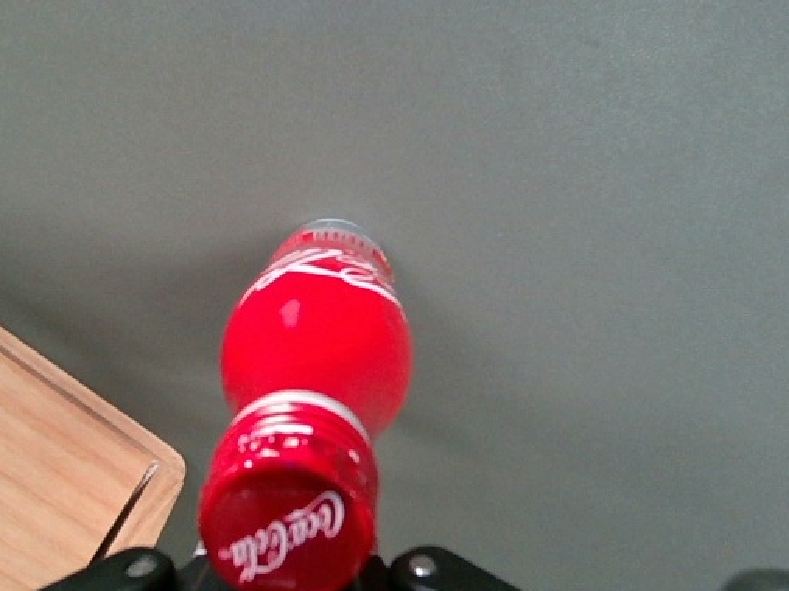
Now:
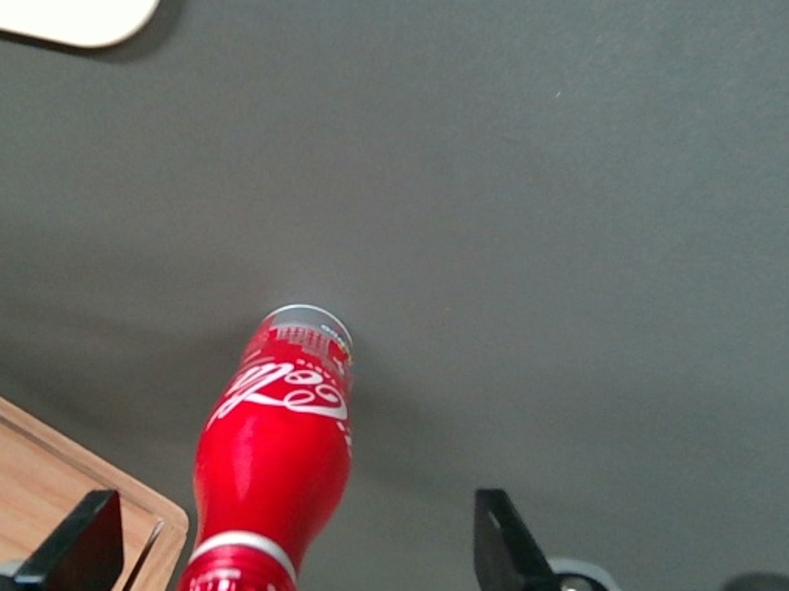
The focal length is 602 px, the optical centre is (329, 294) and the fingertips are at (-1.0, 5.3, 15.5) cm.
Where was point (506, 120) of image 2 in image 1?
[584, 15]
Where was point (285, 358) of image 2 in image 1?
[330, 246]
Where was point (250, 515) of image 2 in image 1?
[311, 375]
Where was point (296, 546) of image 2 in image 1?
[370, 423]
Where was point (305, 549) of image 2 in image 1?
[372, 434]
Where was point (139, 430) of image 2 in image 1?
[136, 358]
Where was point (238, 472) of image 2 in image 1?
[289, 339]
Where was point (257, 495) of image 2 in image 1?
[318, 355]
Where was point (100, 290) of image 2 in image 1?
[102, 189]
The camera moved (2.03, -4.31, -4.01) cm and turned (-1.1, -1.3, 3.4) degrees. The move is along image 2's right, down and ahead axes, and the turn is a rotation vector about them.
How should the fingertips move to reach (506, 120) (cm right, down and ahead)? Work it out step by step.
In image 1: (584, 15)
Lens distortion: small
Without the rotation = (584, 15) rotated by (1.1, 1.3, -3.4) degrees = (585, -17)
Disparity in y = -17 - 120 = -137 px
Pixels from centre = -17 - 294 = -311 px
Depth = (focal length · move down - pixels from centre · move ahead) / disparity = (602 · (-4.31) - (-311) · (-4.01)) / (-137) = (-2594.62 - 1247.11) / (-137) = -3841.73 / (-137) = 28.0 cm
Right of the camera = (x - centre x) · depth / focal length = (506 - 329) · 28.0 / 602 = 8.2 cm
Down from the camera = (y - centre y) · depth / focal length = (120 - 294) · 28.0 / 602 = -8.1 cm
From the fingertips = (right, down, depth) - fingertips = (8.2, -8.1, 28.0) - (-1.0, 5.3, 15.5) = (9.2, -13.4, 12.5) cm
Between the fingers? no
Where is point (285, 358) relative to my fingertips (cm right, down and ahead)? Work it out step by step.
In image 1: (330, 246)
Lens distortion: small
Without the rotation = (330, 246) rotated by (1.1, 1.3, -3.4) degrees = (340, 234)
Disparity in y = 234 - 358 = -124 px
Pixels from centre = 234 - 294 = -60 px
Depth = (focal length · move down - pixels from centre · move ahead) / disparity = (602 · (-4.31) - (-60) · (-4.01)) / (-124) = (-2594.62 - 240.6) / (-124) = -2835.22 / (-124) = 22.9 cm
Right of the camera = (x - centre x) · depth / focal length = (285 - 329) · 22.9 / 602 = -1.7 cm
Down from the camera = (y - centre y) · depth / focal length = (358 - 294) · 22.9 / 602 = 2.4 cm
From the fingertips = (right, down, depth) - fingertips = (-1.7, 2.4, 22.9) - (-1.0, 5.3, 15.5) = (-0.7, -2.9, 7.4) cm
Between the fingers? no
